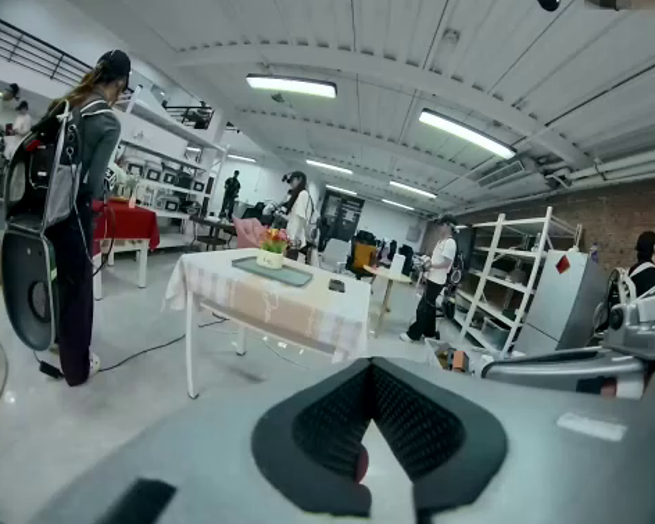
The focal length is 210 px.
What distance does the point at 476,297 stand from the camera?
2652 millimetres

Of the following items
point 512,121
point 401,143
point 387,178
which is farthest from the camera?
point 387,178

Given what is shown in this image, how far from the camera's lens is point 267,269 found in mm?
988

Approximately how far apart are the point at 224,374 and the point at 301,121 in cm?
430.4

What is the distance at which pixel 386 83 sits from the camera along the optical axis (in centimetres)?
199.0

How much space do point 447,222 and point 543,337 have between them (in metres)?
1.771

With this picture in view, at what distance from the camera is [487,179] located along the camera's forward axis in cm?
283.0

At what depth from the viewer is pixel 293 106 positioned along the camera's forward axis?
3228mm

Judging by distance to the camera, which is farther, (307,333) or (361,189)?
(361,189)

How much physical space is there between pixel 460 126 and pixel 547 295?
2.039 meters

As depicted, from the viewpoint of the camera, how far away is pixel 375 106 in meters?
2.537

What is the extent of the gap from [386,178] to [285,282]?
477.1 cm

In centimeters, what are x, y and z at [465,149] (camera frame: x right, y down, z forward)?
(216.3, -186.1, 265.2)

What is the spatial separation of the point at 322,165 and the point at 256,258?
4660 mm

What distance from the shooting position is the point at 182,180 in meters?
3.084

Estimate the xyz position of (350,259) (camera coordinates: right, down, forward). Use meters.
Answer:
(0.437, -0.040, 4.007)

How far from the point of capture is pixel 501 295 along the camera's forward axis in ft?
8.935

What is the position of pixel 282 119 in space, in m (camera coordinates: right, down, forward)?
(-1.019, -2.905, 3.855)

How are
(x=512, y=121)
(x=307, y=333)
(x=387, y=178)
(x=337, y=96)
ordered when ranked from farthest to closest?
1. (x=387, y=178)
2. (x=337, y=96)
3. (x=512, y=121)
4. (x=307, y=333)

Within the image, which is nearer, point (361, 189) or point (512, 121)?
point (512, 121)

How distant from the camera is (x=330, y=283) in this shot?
1.038 m

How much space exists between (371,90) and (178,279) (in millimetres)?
2926

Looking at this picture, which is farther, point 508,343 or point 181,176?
point 181,176
